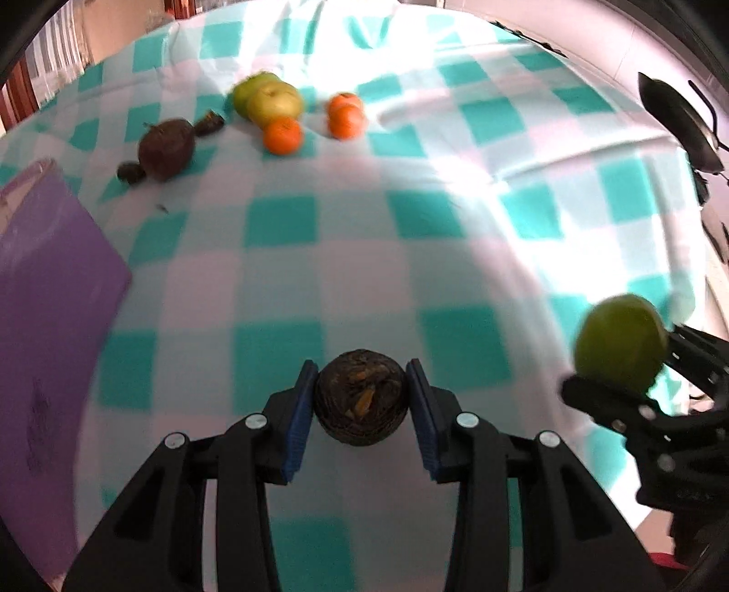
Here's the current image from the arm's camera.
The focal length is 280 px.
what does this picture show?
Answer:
a black gripper holds a dark brown round object above a teal and white checkered cloth, with some fruit at the back, a purple container on the left and another gripper holding something green on the right.
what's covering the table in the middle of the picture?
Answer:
a checkered tablecloth
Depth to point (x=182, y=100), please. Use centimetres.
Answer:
24.8 cm
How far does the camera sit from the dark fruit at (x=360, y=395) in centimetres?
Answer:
9.8 cm
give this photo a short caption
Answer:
robot gripper holding a small round object
